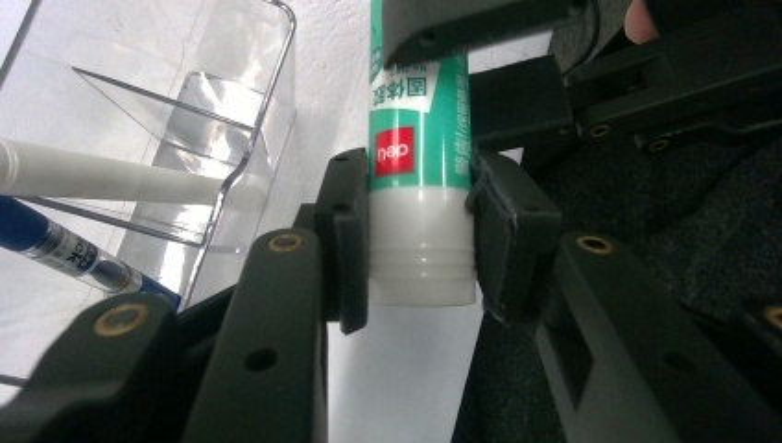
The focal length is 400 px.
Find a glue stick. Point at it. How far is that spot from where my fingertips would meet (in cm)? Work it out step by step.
Where the fingertips would meet: at (408, 204), depth ≈ 10.8 cm
Glue stick: at (421, 251), depth ≈ 8.1 cm
Ahead = object depth - fingertip depth = 8.1 - 10.8 = -2.7 cm
Right of the fingertips ≈ 0.1 cm
Down from the fingertips ≈ 1.1 cm
Distance = √(ahead² + right² + down²) = √((-2.7)² + 0.1² + 1.1²) = 2.9 cm
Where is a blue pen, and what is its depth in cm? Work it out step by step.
Position in the image: (34, 235)
Edges: (75, 276), (93, 243)
Size in pixels = √((93 - 75)² + (276 - 243)²) = 38 px
Physical size ≈ 1.1 cm
Depth = focal length · physical size / size in pixels = 400 · 1.1 / 38 = 11.6 cm
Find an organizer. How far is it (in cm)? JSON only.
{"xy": [109, 87], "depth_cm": 13.0}
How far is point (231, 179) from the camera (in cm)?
11.5
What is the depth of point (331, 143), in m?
0.222
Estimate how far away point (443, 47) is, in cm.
7.6
